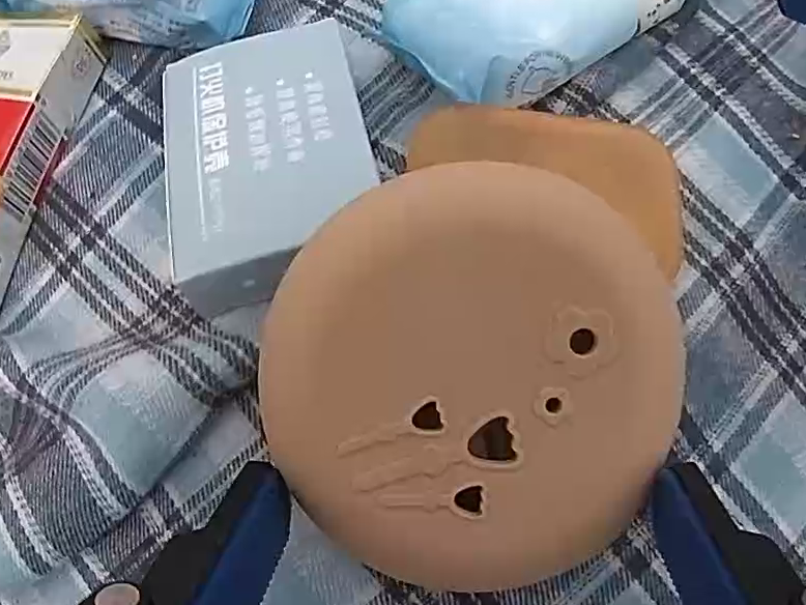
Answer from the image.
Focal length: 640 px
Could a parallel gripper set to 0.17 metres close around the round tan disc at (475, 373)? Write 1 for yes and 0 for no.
1
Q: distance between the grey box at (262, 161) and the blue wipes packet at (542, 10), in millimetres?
Approx. 76 millimetres
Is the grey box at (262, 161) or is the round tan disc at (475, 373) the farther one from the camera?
The grey box
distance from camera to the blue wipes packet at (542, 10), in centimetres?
Approx. 14.4 centimetres
